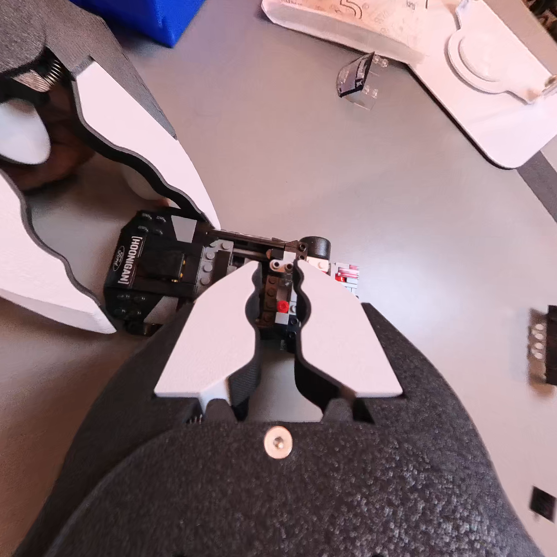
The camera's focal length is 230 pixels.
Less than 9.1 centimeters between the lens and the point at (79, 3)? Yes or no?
no
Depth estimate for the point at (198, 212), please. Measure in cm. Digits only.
13.9
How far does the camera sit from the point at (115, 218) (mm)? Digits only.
164
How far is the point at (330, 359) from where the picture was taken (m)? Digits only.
0.072
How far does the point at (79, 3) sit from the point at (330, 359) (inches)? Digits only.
12.4
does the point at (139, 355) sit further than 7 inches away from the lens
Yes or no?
no
